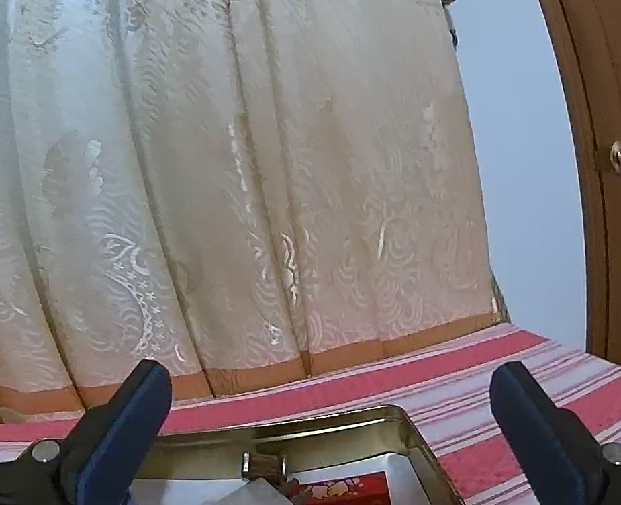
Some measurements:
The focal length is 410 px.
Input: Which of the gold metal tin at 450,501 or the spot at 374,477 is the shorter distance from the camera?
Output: The gold metal tin at 450,501
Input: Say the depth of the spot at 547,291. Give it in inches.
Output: 23.1 inches
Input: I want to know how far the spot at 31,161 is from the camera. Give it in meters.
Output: 0.363 meters
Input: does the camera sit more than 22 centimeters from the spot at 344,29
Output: Yes
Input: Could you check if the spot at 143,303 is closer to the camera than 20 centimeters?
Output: No
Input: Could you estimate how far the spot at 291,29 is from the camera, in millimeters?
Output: 367 millimeters
